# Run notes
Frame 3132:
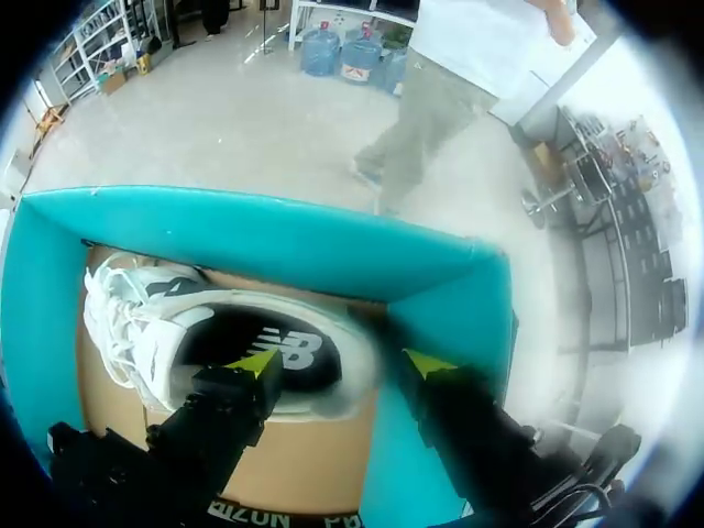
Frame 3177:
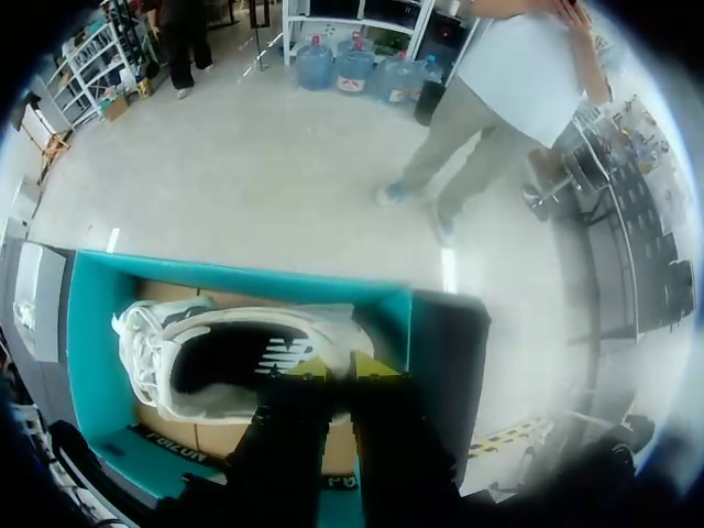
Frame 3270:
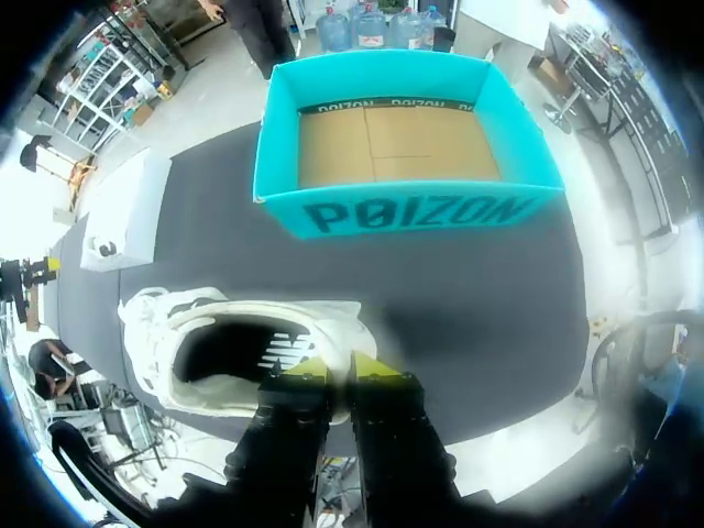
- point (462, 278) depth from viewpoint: 34 cm
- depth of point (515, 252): 34 cm
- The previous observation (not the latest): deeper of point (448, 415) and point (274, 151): point (274, 151)
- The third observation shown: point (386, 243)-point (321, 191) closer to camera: point (321, 191)
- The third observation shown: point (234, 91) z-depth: 152 cm
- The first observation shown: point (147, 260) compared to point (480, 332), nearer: point (480, 332)
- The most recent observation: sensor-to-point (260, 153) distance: 24 cm
